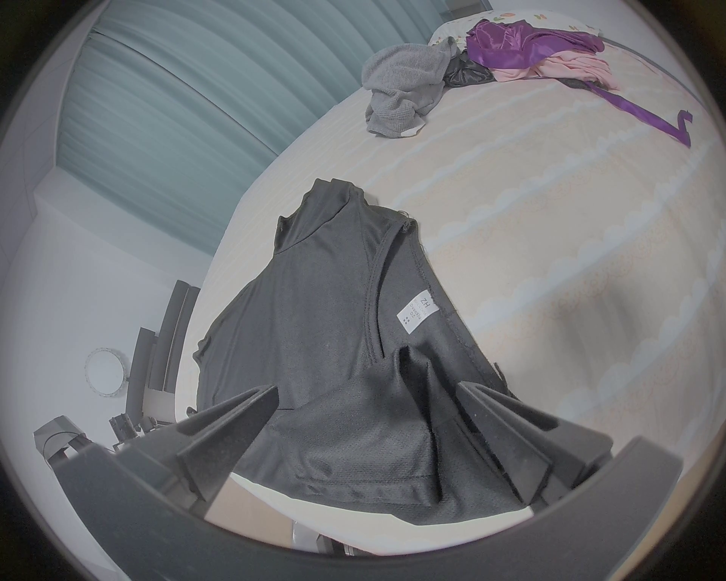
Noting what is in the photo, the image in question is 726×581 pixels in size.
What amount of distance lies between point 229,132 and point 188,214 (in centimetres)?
104.6

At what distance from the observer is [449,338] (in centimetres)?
12.6

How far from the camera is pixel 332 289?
0.204 metres

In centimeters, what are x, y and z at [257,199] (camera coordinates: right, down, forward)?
(-45.4, -39.1, 74.0)

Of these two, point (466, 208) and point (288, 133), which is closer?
point (466, 208)

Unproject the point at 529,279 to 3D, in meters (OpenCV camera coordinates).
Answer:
(0.113, -0.007, 0.108)

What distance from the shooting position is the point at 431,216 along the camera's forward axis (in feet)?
0.575

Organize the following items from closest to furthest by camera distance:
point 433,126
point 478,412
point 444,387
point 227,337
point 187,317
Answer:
1. point 478,412
2. point 444,387
3. point 433,126
4. point 227,337
5. point 187,317

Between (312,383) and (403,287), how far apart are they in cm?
12.2

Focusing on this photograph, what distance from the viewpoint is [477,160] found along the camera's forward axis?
6.51 inches

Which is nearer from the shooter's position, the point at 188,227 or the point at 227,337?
the point at 227,337

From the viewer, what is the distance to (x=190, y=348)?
1.878 feet

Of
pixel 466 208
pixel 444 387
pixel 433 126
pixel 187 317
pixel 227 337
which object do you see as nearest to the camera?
pixel 444 387

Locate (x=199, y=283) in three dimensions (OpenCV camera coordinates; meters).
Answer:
(-1.932, -0.077, 1.904)

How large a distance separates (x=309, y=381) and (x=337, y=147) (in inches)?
19.22

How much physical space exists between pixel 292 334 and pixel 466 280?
186 millimetres

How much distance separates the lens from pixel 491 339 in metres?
0.112

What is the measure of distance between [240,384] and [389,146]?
1.432 ft

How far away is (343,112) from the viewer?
1.958ft

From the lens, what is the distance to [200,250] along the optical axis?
2013 millimetres

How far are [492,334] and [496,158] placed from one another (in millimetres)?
174

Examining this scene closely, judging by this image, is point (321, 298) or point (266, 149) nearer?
point (321, 298)

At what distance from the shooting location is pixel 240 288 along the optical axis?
1.335 ft
